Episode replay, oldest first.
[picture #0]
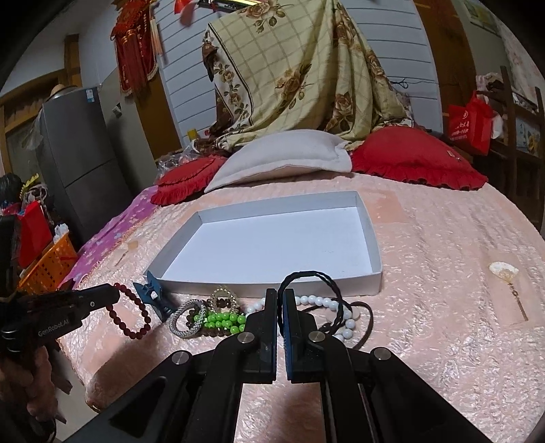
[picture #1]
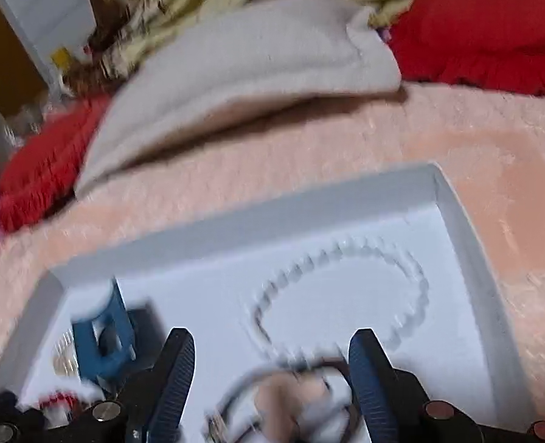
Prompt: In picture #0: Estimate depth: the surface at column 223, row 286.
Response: The camera is 23.7 cm from the surface at column 223, row 286.

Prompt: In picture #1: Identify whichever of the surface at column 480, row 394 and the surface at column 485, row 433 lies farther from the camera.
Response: It would be the surface at column 480, row 394.

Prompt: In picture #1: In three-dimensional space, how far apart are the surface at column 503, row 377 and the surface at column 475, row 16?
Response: 35.1 cm

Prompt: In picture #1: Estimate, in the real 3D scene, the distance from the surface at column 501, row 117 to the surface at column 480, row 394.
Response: That's roughly 22.9 cm.

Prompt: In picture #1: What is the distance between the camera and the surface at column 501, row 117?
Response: I'd estimate 26.0 cm.

